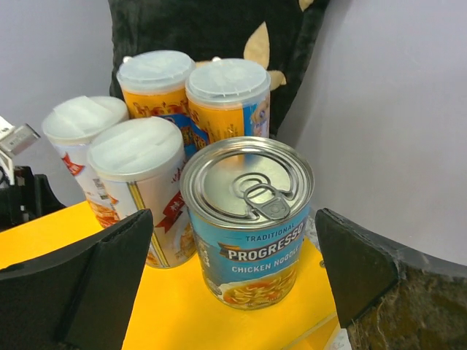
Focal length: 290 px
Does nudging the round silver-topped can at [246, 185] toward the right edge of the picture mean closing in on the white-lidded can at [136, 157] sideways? No.
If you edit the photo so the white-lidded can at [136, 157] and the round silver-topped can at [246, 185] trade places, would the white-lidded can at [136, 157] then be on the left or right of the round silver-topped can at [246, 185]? Right.
